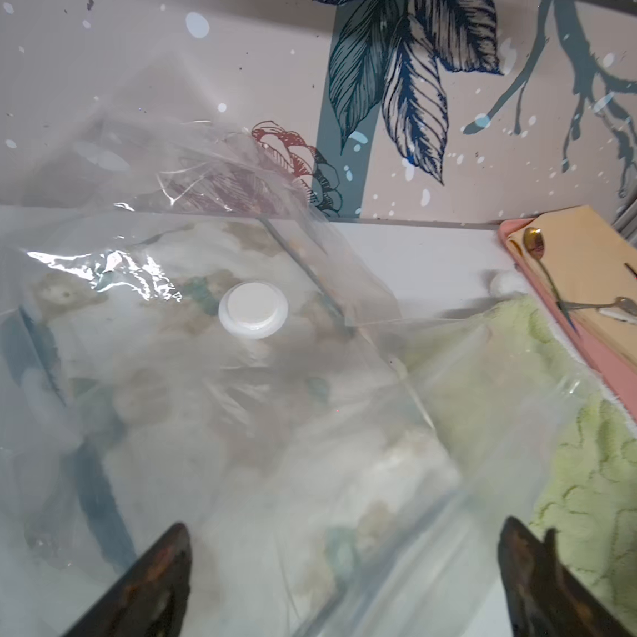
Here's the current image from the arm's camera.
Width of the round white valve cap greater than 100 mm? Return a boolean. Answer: false
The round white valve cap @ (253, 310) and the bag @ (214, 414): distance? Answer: 93 mm
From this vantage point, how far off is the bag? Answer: 264 mm
